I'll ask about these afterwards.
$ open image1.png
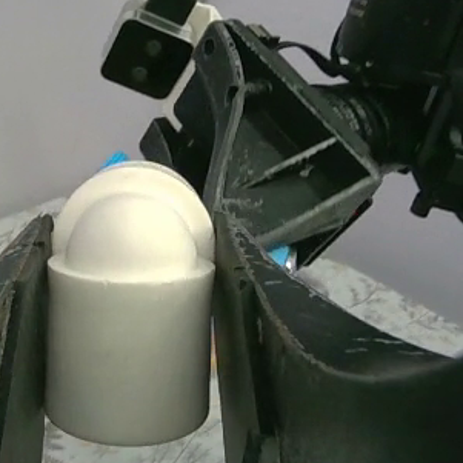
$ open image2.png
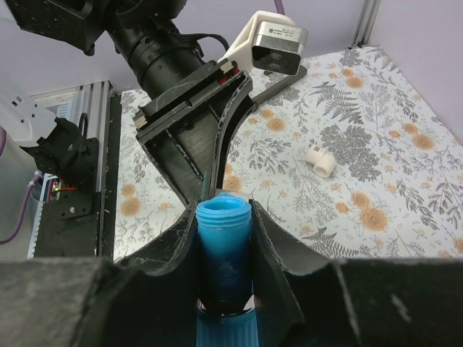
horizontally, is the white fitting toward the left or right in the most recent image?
Right.

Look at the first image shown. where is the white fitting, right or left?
Left.

